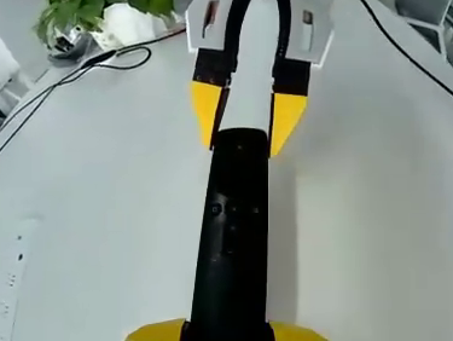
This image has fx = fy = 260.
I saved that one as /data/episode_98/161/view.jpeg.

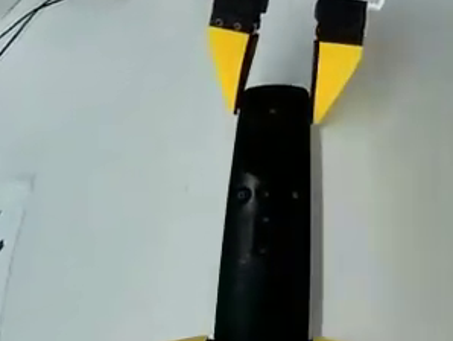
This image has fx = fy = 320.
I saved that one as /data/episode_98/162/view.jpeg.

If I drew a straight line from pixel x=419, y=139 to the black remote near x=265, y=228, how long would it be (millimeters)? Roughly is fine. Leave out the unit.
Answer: 98
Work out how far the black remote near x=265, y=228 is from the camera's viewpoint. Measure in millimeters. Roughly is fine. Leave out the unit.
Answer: 133
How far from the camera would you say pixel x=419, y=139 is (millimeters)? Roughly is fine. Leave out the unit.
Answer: 150
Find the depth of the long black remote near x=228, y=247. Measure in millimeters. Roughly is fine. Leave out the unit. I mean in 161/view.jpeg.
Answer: 124
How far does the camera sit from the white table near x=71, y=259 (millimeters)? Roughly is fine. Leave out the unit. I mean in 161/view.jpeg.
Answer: 211
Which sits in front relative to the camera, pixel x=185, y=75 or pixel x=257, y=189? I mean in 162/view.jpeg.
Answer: pixel x=257, y=189
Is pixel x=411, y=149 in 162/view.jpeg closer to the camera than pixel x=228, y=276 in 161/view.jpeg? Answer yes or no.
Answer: No.
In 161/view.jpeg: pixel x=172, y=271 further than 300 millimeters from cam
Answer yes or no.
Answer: No.
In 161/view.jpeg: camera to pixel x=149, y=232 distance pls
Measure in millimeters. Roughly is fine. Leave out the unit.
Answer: 208
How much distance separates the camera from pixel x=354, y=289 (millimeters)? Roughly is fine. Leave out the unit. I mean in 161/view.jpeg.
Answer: 141
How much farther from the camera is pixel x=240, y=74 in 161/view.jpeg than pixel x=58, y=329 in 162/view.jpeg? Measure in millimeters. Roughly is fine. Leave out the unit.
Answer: 161
